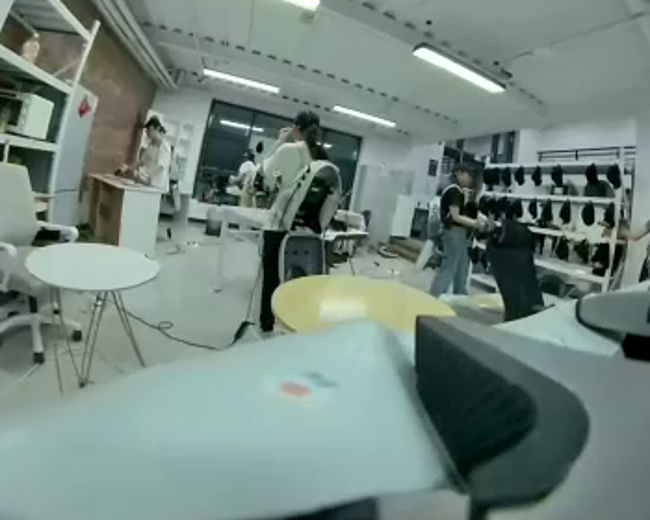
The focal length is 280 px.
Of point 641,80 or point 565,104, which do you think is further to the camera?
point 565,104

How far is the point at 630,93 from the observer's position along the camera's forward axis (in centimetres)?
163.2

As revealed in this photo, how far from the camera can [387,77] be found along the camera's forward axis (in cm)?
334.9

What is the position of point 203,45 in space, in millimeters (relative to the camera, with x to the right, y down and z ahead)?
(-1924, -2875, 3215)

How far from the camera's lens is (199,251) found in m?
3.758

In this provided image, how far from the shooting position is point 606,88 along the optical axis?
1.798 m

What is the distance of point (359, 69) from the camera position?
3.335 m

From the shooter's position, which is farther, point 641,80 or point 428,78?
point 428,78

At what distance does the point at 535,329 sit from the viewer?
0.598ft

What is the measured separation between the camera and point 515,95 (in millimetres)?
2665

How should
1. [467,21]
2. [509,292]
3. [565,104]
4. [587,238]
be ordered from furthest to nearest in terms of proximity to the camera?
[565,104], [587,238], [467,21], [509,292]

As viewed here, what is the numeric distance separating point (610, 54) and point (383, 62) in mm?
2708

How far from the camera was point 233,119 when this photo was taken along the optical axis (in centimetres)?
475.4

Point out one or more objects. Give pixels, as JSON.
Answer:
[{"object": "cloth", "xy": [173, 435]}]

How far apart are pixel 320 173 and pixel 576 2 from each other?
2425 millimetres

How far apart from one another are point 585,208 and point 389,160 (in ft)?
12.049

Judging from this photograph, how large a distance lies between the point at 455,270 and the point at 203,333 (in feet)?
7.616

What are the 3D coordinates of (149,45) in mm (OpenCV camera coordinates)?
(-2568, -2635, 2903)
